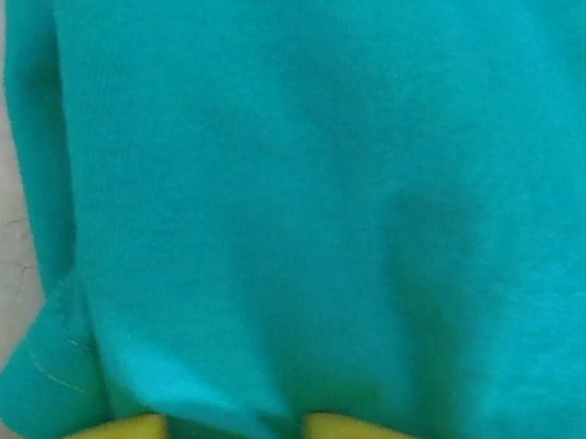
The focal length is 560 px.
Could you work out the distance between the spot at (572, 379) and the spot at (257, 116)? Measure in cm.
6.9 cm
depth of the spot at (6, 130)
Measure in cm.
8.7 cm
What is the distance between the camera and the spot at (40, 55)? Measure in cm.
8.7 cm
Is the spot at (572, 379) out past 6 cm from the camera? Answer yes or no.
Yes
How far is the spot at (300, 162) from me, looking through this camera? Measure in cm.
9.1 cm
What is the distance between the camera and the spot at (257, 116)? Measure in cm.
8.9 cm
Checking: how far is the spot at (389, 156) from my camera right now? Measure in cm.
9.2 cm
